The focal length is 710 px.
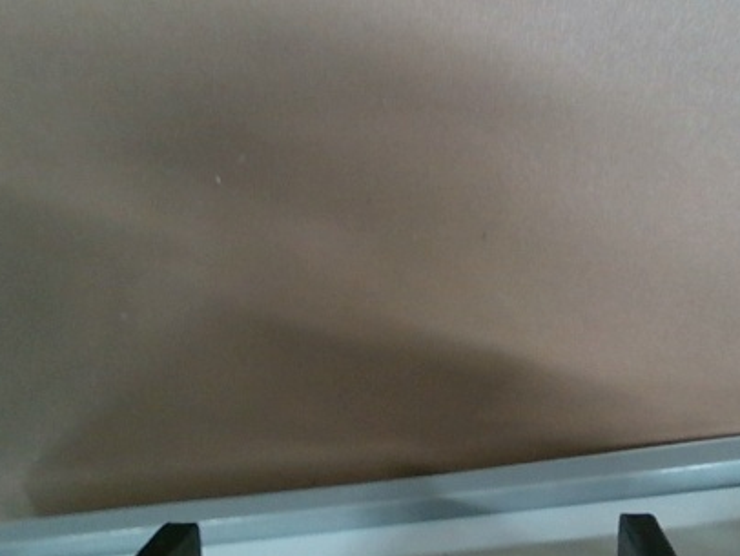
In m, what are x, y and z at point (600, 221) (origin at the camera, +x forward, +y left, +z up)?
(0.174, -0.059, 0.014)

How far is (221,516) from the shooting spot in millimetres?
208

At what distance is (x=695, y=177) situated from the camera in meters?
0.17

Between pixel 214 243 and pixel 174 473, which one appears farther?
pixel 174 473

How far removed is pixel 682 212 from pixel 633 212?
0.041ft

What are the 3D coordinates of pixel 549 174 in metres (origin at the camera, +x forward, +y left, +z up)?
(0.172, -0.045, 0.026)

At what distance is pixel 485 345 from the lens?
0.19m

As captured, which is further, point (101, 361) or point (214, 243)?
point (101, 361)

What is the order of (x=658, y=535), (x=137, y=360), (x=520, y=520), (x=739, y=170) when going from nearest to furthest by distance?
(x=658, y=535) → (x=739, y=170) → (x=520, y=520) → (x=137, y=360)

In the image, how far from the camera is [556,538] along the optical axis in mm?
180

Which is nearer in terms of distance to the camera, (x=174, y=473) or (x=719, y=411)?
(x=719, y=411)

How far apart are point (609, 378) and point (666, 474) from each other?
2.9 centimetres

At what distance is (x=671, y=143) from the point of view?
164 millimetres

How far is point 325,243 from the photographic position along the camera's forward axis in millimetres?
188

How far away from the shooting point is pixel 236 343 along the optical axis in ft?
0.67

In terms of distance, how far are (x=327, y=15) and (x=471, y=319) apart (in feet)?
0.28

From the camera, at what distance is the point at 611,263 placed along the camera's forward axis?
0.18 meters

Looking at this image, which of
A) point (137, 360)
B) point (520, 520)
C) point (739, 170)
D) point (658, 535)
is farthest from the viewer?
point (137, 360)

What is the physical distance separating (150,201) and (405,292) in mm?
71

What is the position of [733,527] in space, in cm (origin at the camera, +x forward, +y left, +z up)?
(17.0, -9.2, -6.4)

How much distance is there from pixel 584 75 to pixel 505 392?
89 millimetres

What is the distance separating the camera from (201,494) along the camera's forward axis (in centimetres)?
22.7

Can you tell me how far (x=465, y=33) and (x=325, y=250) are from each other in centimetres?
6.6
